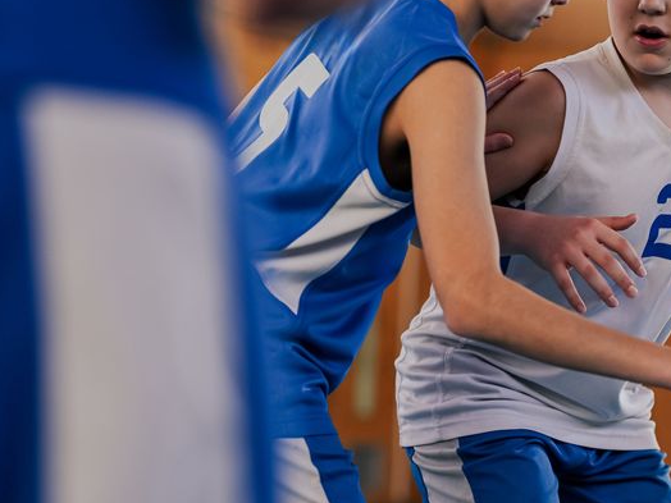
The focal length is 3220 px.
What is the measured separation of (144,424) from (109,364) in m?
0.04

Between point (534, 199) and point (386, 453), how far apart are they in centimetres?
1398

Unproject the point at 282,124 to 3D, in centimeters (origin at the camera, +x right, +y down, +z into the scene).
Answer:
(-9, -21, 537)

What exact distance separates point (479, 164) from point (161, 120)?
8.31 ft

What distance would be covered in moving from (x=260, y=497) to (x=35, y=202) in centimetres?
29

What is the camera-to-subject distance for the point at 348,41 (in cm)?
523

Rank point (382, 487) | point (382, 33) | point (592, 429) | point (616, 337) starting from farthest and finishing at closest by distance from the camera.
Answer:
point (382, 487) → point (592, 429) → point (382, 33) → point (616, 337)

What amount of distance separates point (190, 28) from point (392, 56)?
2932mm

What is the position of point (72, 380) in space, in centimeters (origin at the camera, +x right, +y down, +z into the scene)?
(-15, 8, 188)

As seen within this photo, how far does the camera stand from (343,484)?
5.08 metres

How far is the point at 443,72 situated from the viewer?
4.79 metres

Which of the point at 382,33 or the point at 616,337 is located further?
the point at 382,33

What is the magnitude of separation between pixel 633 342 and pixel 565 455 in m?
1.83

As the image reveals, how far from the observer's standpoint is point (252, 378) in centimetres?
208

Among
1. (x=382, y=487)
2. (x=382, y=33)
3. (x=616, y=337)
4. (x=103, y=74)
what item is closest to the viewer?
(x=103, y=74)

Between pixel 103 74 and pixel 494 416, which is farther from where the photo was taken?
pixel 494 416

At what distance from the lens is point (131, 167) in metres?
1.93

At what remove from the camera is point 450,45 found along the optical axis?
16.0 ft

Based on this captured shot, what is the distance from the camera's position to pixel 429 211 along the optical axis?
435cm

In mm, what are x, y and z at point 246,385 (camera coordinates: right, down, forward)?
(-57, 86, 2053)

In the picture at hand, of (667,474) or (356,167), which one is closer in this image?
(356,167)

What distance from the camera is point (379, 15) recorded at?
5212 mm

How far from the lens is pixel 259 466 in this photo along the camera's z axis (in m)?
2.05
